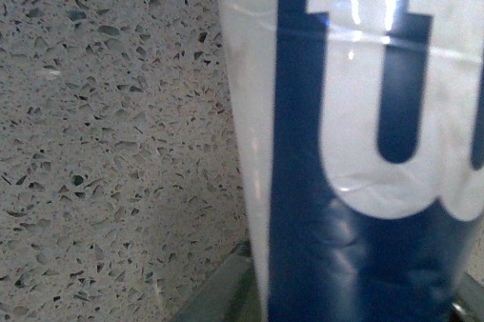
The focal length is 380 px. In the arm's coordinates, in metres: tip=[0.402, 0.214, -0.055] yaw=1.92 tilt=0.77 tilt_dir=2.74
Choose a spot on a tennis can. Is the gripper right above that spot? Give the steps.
Tennis can: at (391, 156)
Where the gripper would land: (258, 216)
Offset right in the image ≈ -0.019 m, after correcting for the viewing angle (in raw pixels, the point is right of the landing spot)
Offset up in the image ≈ 0.022 m
Image right, in the arm's axes = (cos(yaw), sin(yaw)) = (cos(1.92), sin(1.92)) = (-0.342, 0.940)
Image up, in the arm's axes = (-sin(yaw), cos(yaw)) = (-0.940, -0.342)
Move = offset right × image right + offset up × image up = -0.019 × (-0.342, 0.940) + 0.022 × (-0.940, -0.342) = (-0.014, -0.025) m
Goal = tip + move = (0.402, 0.214) + (-0.014, -0.025) = (0.388, 0.189) m
Distance to move = √((-0.014)² + (-0.025)²) = 0.029 m
Lined up (within 0.02 m)? 0.029 ≥ 0.02, so no
